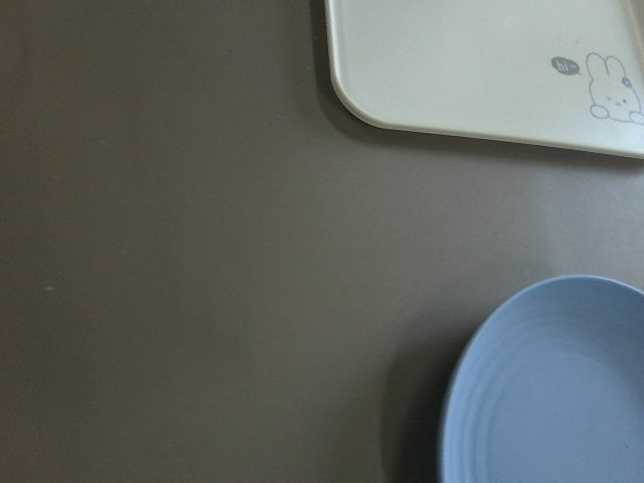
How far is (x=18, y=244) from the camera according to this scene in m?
0.223

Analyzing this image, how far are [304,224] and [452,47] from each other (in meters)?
0.183

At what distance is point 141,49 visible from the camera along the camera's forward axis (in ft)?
0.881

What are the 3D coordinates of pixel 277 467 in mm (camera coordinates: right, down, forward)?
(-22, 109, 229)

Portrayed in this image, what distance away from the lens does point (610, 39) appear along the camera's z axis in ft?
1.316

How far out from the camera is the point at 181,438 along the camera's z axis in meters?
0.220

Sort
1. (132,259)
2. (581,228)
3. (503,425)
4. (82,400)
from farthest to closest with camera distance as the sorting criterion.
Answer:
1. (581,228)
2. (503,425)
3. (132,259)
4. (82,400)

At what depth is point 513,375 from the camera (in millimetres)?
274

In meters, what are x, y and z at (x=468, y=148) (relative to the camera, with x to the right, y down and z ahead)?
(0.100, -0.066, 0.322)

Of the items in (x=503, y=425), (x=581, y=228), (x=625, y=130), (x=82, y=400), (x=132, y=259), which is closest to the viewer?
(x=82, y=400)

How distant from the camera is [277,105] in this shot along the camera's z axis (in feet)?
0.936

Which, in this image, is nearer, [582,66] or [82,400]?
[82,400]

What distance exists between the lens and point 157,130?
259 mm

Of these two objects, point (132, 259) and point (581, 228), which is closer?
point (132, 259)

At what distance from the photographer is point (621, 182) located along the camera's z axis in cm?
35.7

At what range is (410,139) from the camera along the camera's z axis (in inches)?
12.15

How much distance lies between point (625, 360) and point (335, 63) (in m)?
0.268

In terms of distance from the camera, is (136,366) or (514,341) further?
(514,341)

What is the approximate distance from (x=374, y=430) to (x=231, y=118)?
192mm

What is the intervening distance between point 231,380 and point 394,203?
0.142 metres

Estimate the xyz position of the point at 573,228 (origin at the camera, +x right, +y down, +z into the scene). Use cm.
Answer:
(17.7, -1.1, 33.0)

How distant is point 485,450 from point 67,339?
8.79 inches
